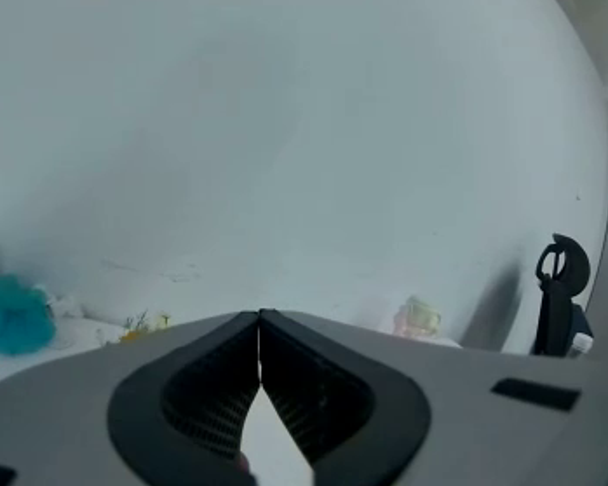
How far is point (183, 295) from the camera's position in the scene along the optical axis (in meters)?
0.489

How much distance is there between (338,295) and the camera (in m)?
0.623

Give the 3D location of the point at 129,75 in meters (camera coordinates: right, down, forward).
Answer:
(-0.300, -0.282, 0.330)

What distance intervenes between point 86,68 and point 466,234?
3.310 ft

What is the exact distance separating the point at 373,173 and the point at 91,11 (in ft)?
2.197

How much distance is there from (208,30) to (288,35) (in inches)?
6.31

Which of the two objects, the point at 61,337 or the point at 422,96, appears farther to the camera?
the point at 422,96

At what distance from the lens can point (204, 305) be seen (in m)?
0.510

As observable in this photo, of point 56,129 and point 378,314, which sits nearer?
point 56,129

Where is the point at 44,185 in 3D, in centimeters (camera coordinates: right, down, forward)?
(-46.2, -7.7, 32.8)

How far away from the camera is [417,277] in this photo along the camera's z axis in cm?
70.8

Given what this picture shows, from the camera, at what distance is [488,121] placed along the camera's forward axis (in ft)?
2.260

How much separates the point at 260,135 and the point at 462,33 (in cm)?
69.8

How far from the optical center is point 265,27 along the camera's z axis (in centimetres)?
39.0

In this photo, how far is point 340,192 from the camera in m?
0.549

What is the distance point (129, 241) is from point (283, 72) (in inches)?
17.20

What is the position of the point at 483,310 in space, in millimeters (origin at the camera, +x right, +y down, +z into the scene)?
(640, 264, 905)

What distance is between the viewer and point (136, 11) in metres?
0.291

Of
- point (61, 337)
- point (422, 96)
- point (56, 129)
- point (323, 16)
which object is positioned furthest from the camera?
point (422, 96)

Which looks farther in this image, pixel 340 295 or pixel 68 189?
pixel 340 295

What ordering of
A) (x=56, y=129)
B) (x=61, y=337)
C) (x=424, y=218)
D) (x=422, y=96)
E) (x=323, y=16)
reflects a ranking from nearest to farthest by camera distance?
(x=56, y=129) < (x=61, y=337) < (x=323, y=16) < (x=422, y=96) < (x=424, y=218)

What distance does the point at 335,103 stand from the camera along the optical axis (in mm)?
489

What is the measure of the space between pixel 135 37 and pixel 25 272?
510 millimetres
